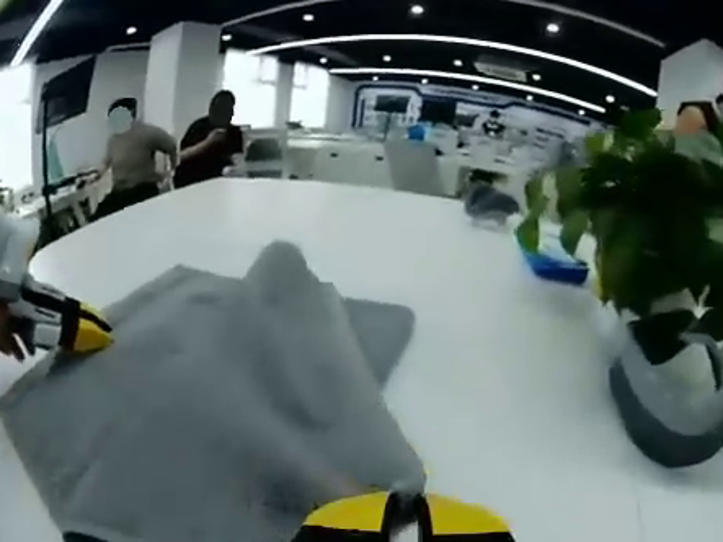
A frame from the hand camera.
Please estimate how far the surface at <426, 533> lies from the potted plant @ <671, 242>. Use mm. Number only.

295

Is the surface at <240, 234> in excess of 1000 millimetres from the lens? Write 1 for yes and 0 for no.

0

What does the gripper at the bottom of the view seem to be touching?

It is touching a corner of the grey cloth.

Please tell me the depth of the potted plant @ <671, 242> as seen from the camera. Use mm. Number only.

204

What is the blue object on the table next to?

The blue object is next to the leafy potted plant.

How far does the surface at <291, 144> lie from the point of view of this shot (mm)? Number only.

2714

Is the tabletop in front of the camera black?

No, it's white.

